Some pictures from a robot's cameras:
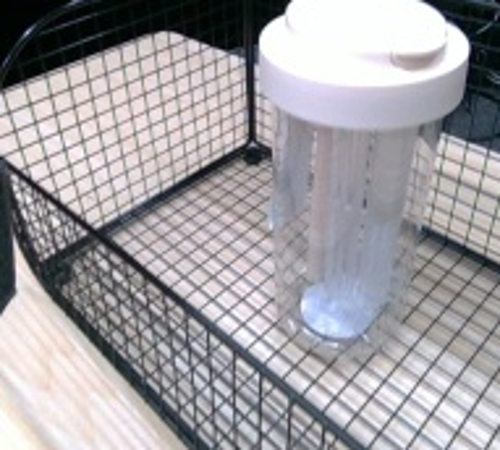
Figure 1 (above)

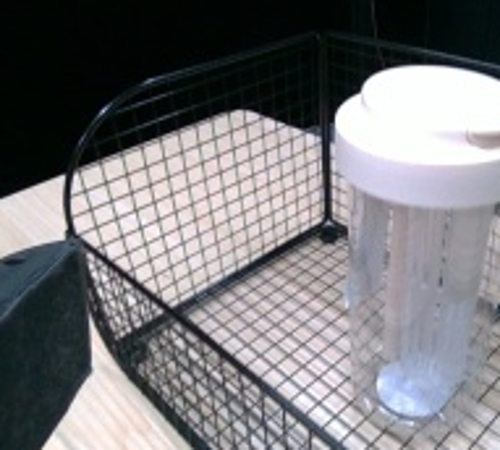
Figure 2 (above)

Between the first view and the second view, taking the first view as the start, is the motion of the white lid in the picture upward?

no

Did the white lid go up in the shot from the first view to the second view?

no

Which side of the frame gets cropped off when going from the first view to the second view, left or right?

right

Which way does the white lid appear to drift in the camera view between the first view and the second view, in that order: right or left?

right

